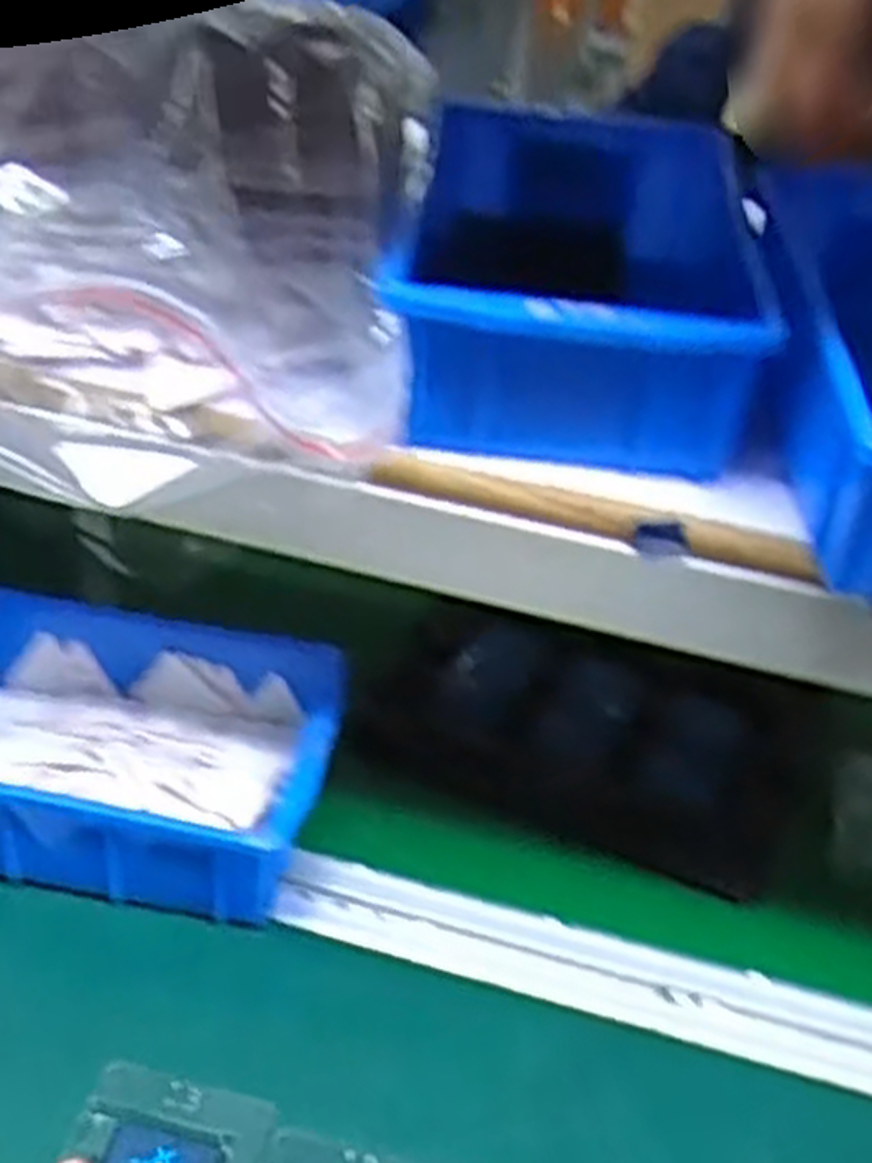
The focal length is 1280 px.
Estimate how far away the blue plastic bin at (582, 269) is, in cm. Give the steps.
Edge pixels: (382, 297), (775, 297)
Physical size ≈ 15.7 cm
Size in pixels = 775 - 382 = 393 px
Depth = focal length * physical size / size in pixels = 1280 * 15.7 / 393 = 51.1 cm
